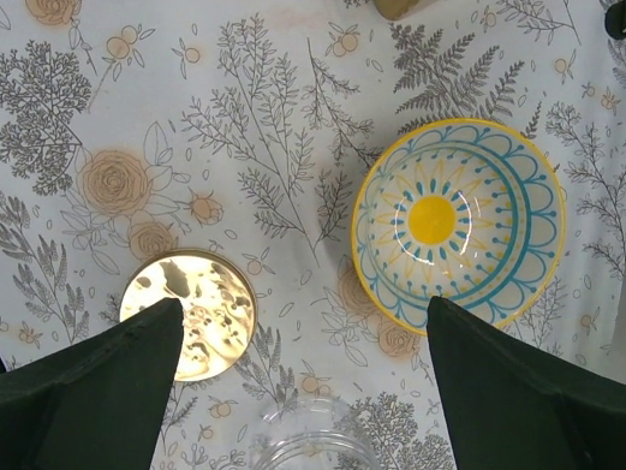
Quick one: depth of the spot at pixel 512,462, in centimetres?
The distance between the lens and the spot at pixel 512,462 is 9 centimetres.

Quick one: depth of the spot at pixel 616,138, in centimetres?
The distance between the lens and the spot at pixel 616,138 is 32 centimetres.

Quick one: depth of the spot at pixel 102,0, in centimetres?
The distance between the lens and the spot at pixel 102,0 is 27 centimetres.

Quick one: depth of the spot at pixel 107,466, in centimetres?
The distance between the lens and the spot at pixel 107,466 is 9 centimetres.

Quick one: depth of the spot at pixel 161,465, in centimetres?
The distance between the lens and the spot at pixel 161,465 is 31 centimetres.

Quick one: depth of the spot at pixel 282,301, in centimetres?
The distance between the lens and the spot at pixel 282,301 is 31 centimetres.

